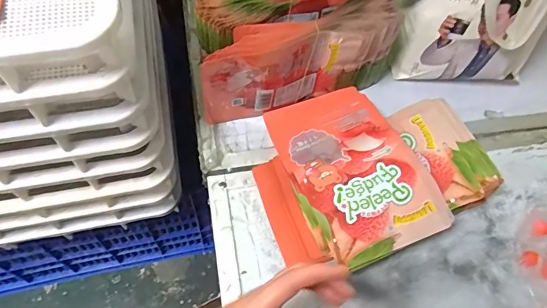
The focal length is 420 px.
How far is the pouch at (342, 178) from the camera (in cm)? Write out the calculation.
Endpoints: (310, 98), (375, 261)
True size: about 24.1 cm
Size in the image = sqrt((375 - 310)^2 + (261 - 98)^2) = 175 px
Distance = focal length * true size / size in the image = 420 * 24.1 / 175 = 57.8 cm
